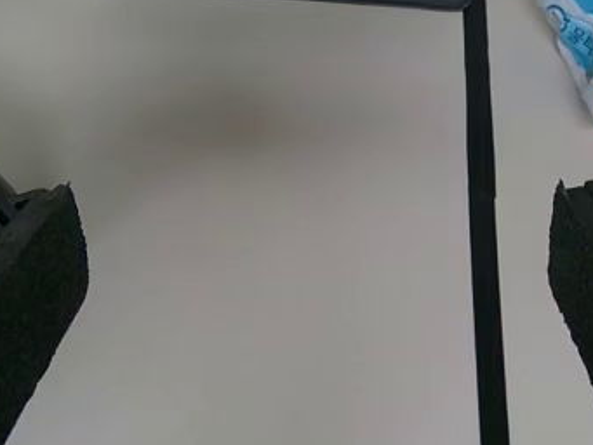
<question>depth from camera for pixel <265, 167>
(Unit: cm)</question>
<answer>47.0</answer>
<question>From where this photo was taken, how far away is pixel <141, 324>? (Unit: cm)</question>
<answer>43.6</answer>
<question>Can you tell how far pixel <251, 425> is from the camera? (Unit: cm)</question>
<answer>41.4</answer>
